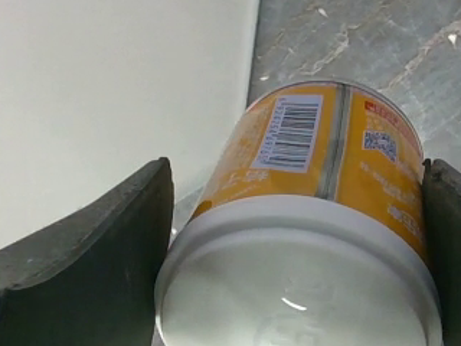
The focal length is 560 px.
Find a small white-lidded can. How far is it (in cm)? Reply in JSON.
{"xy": [301, 325], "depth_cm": 11.9}
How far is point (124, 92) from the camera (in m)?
0.26
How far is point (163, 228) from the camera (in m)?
0.13
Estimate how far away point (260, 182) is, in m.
0.12
